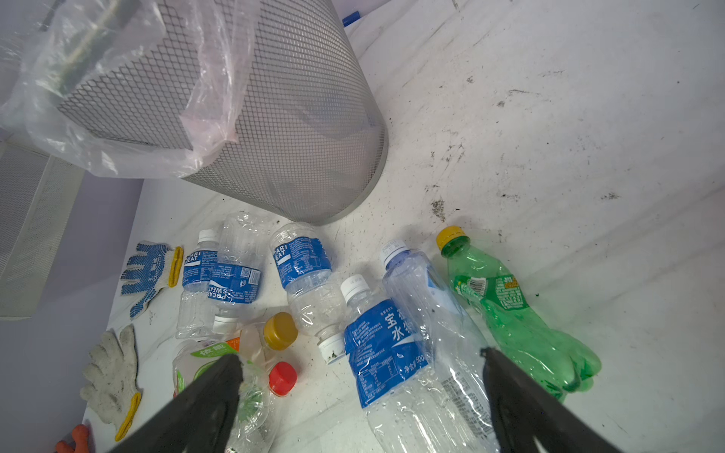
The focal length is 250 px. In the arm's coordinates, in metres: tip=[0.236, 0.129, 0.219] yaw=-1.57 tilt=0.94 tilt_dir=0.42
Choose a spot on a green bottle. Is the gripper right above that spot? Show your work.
Green bottle: pixel (549, 354)
Where the gripper would land: (441, 339)
Gap right in the image ≈ 0.075 m
Gap up in the image ≈ -0.006 m
Image right, in the arm's axes = (cos(yaw), sin(yaw)) = (cos(-1.57), sin(-1.57)) = (0.001, -1.000)
Image up, in the arm's axes = (-sin(yaw), cos(yaw)) = (1.000, 0.001)
Move = gap right · image right + gap up · image up = 0.075 · (0.001, -1.000) + (-0.006) · (1.000, 0.001) = (-0.006, -0.075) m
New position = tip + move = (0.236, 0.129) + (-0.006, -0.075) = (0.230, 0.054) m
Distance to move = √((-0.006)² + (-0.075)²) = 0.075 m
Lined up (within 0.02 m)? 0.075 ≥ 0.02, so no
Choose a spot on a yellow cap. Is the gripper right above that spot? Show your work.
Yellow cap: pixel (280, 331)
Where the gripper would land: (441, 339)
Gap right in the image ≈ -0.191 m
Gap up in the image ≈ 0.003 m
Image right, in the arm's axes = (cos(yaw), sin(yaw)) = (cos(-1.57), sin(-1.57)) = (0.001, -1.000)
Image up, in the arm's axes = (-sin(yaw), cos(yaw)) = (1.000, 0.001)
Move = gap right · image right + gap up · image up = -0.191 · (0.001, -1.000) + 0.003 · (1.000, 0.001) = (0.003, 0.191) m
New position = tip + move = (0.236, 0.129) + (0.003, 0.191) = (0.239, 0.320) m
Distance to move = √(0.003² + 0.191²) = 0.191 m
Lined up (within 0.02 m)? 0.191 ≥ 0.02, so no
